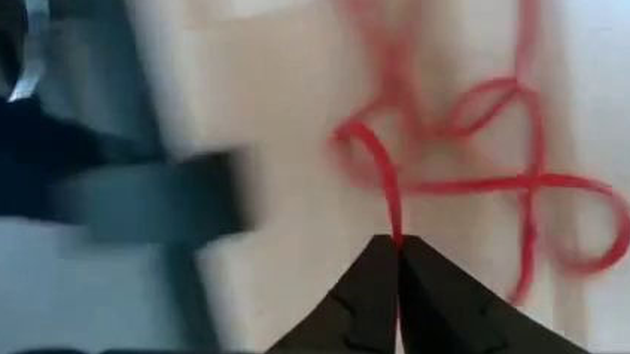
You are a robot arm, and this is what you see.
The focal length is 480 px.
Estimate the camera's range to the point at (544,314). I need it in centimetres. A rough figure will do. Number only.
12
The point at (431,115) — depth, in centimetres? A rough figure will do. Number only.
12
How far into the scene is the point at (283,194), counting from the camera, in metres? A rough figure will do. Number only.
0.13
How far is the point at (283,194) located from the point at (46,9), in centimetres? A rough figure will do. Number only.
8
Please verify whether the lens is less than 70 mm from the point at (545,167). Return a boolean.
False
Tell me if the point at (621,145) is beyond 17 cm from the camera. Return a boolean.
False
